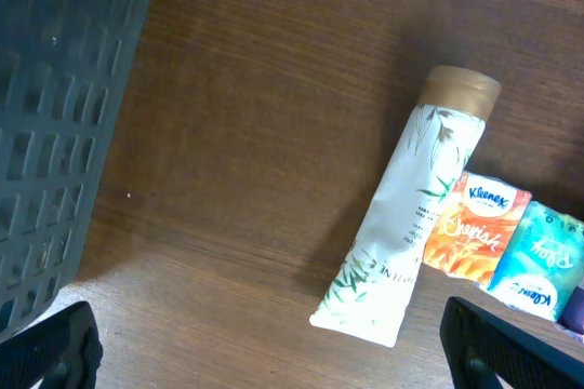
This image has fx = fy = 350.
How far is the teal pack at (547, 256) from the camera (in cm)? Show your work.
Real span ≈ 7.4 cm
Edge pixels: (521, 309), (568, 215)
Span in pixels = √((568 − 521)² + (309 − 215)²) = 105 px
Distance = focal length × real span ÷ span in pixels = 350 × 7.4 ÷ 105 = 24.7 cm
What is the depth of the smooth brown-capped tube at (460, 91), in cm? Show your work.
Real span ≈ 4.7 cm
Edge pixels: (426, 82), (495, 100)
Span in pixels = √((495 − 426)² + (100 − 82)²) = 71 px
Distance = focal length × real span ÷ span in pixels = 350 × 4.7 ÷ 71 = 23.2 cm
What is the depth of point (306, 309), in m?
0.298
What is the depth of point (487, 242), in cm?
25.3
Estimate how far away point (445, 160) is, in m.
0.238
